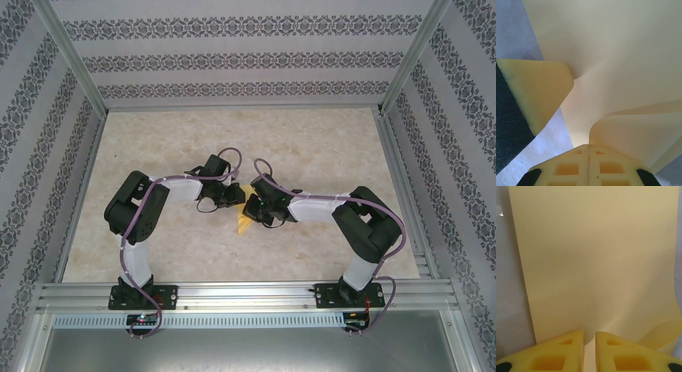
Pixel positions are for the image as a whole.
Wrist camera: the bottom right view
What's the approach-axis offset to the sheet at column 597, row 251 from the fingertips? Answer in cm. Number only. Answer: 1.3
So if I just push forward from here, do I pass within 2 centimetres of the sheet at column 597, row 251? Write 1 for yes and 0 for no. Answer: 0
